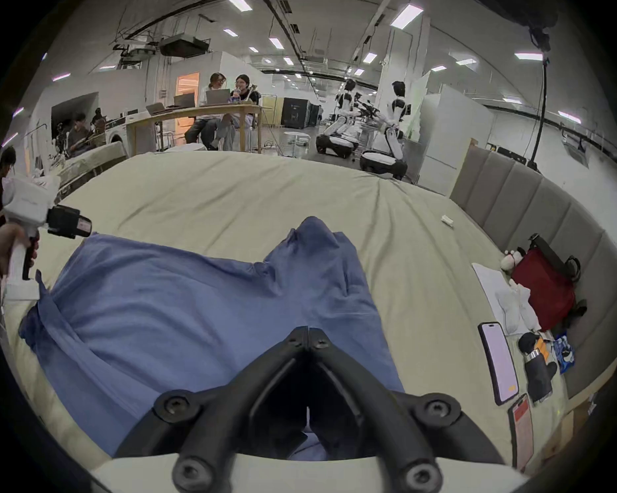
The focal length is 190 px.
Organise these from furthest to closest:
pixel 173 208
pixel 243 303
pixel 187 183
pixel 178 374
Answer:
1. pixel 187 183
2. pixel 173 208
3. pixel 243 303
4. pixel 178 374

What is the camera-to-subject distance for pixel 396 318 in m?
0.23

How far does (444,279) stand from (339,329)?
0.26 m

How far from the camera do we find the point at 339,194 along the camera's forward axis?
540 mm

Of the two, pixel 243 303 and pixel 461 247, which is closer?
pixel 243 303

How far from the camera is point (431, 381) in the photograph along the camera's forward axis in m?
0.16

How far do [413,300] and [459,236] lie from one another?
0.40 meters

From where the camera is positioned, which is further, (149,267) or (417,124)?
(417,124)

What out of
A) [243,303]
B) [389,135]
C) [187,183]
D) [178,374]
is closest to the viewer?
[178,374]

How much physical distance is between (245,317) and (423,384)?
0.24m

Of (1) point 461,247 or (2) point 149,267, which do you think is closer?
(2) point 149,267

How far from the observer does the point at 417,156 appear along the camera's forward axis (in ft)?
8.34

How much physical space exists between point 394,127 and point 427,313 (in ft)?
9.04

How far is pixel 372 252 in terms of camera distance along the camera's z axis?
345 millimetres

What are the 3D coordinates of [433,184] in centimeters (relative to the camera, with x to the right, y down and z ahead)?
(197.4, -98.1, 244.0)

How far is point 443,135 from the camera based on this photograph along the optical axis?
6.434 feet

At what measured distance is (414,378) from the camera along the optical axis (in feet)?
0.55

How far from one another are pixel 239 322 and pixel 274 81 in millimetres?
8609

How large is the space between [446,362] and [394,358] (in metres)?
0.09

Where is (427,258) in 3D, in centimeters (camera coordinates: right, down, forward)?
(26.0, 2.6, 35.9)

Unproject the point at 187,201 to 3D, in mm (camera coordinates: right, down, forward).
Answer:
(-300, -112, 397)

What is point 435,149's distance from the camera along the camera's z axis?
2.14 meters

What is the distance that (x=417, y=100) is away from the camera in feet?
7.23
